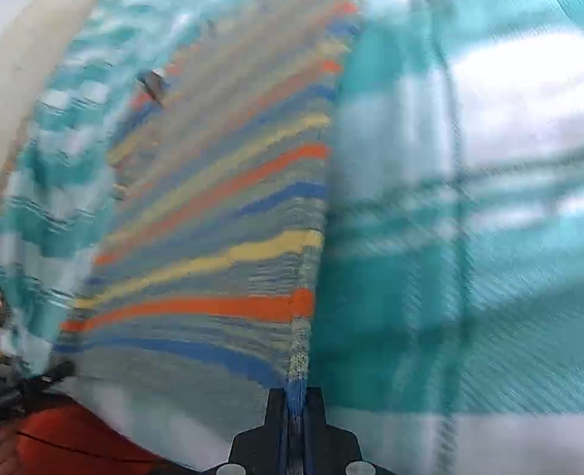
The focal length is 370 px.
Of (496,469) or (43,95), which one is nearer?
(496,469)

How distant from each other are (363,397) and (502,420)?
5.6 centimetres

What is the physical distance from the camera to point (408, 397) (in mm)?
121

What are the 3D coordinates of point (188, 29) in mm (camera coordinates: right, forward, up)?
(-171, 548, 364)

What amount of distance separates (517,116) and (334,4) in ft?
0.68

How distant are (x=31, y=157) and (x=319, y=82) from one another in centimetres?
90.6

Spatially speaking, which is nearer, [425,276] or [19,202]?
[425,276]

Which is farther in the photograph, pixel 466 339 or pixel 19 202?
pixel 19 202

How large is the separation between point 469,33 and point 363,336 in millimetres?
164

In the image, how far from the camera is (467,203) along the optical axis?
5.25 inches

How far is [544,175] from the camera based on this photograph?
0.11 meters

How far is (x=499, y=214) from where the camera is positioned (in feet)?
0.40

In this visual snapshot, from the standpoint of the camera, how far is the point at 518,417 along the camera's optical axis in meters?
0.09

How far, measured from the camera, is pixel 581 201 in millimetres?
102

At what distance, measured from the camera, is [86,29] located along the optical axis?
1096mm

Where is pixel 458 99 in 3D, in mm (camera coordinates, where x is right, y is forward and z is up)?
(74, 150, 66)

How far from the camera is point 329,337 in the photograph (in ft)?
0.51
